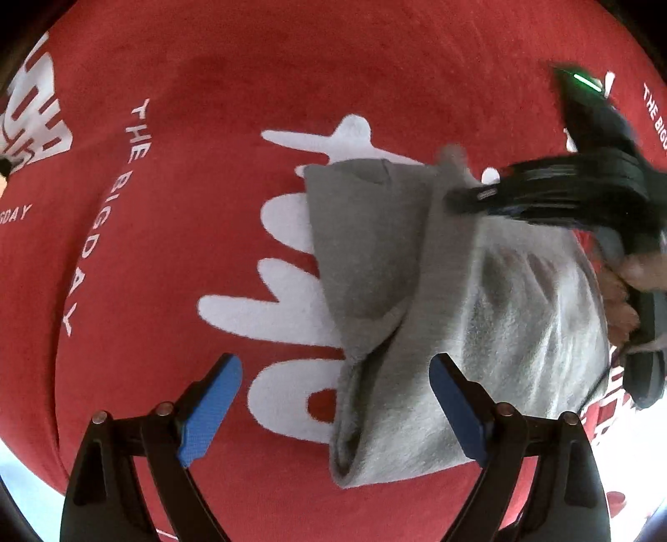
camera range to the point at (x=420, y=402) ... 5 inches
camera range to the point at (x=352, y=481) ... 5 inches
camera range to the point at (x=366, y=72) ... 7 inches
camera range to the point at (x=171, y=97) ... 7 inches
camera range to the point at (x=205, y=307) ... 6 inches
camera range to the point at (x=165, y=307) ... 6 inches
